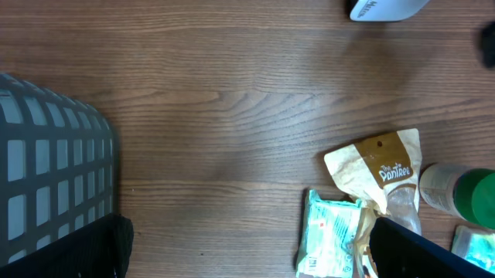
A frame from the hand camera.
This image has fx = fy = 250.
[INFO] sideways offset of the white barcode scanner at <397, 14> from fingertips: Right by 195 millimetres.
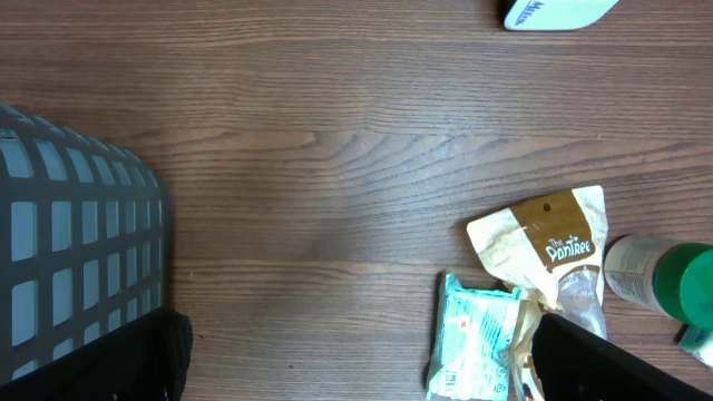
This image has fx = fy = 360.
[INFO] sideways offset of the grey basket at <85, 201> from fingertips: Left by 150 millimetres.
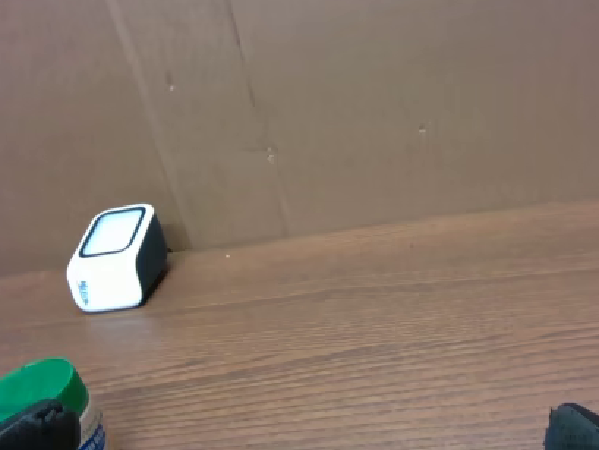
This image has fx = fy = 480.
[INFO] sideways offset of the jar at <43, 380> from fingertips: Left by 184 millimetres.
